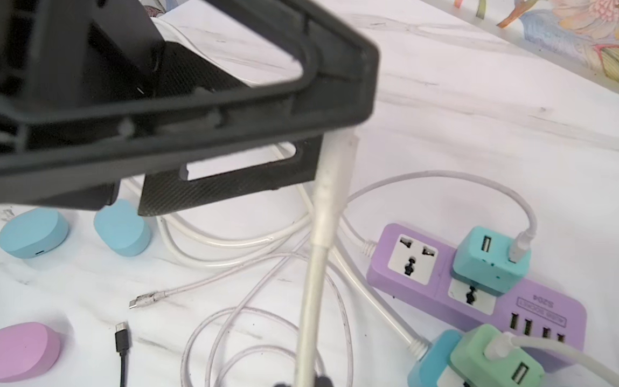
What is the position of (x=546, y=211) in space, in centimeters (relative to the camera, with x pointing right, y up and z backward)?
(22.7, -1.7, -36.5)

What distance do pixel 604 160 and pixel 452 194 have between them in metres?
0.17

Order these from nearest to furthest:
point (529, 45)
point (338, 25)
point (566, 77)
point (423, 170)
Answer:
point (338, 25) → point (423, 170) → point (566, 77) → point (529, 45)

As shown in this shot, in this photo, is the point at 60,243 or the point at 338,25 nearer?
the point at 338,25

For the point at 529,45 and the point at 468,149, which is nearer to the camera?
the point at 468,149

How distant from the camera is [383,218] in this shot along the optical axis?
1.192ft

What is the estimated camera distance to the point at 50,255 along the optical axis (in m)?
0.35

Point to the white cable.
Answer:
[310, 284]

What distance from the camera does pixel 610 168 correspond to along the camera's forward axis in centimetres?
38.9

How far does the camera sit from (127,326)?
310mm

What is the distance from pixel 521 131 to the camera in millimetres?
419

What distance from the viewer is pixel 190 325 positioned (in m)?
0.31

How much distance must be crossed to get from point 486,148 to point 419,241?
0.514 ft

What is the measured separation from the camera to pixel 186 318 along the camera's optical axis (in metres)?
0.31

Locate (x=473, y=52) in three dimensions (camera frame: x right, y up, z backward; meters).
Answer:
(0.212, 0.171, -0.491)

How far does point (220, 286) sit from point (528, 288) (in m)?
0.26

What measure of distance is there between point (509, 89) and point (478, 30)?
10.7cm

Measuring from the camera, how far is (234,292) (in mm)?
324
